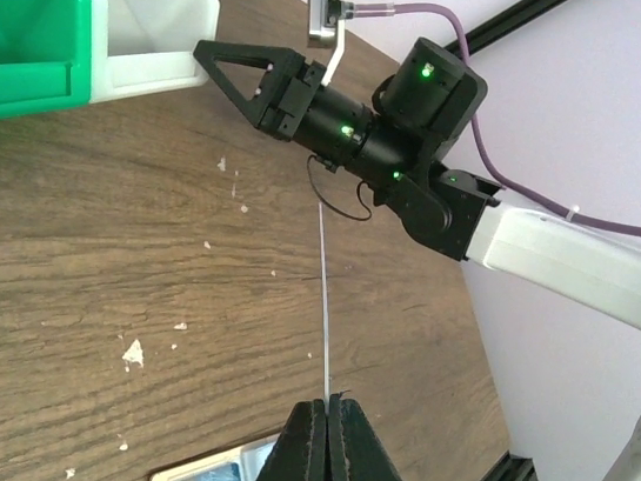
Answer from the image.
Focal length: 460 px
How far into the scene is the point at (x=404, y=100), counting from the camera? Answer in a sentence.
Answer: Seen from the camera, the point at (x=404, y=100) lies at a depth of 37.0 cm.
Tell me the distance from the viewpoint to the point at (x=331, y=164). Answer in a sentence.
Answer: Measured from the camera, the point at (x=331, y=164) is 41.3 cm away.
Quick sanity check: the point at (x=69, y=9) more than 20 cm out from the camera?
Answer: yes
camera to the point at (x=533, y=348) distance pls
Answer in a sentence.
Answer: The range from the camera to the point at (x=533, y=348) is 76.6 cm.
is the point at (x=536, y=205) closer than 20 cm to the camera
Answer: no
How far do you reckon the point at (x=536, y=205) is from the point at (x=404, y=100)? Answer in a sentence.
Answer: Measured point to point, the point at (x=536, y=205) and the point at (x=404, y=100) are 13.5 cm apart.
